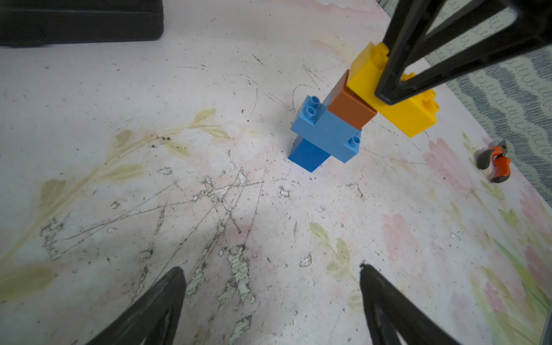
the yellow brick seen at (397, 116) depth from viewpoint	5.4 inches
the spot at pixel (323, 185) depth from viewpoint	8.7 inches
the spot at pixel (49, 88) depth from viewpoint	6.4 inches
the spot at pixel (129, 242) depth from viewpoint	5.4 inches
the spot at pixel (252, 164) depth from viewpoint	7.9 inches
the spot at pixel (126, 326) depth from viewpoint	2.4 inches
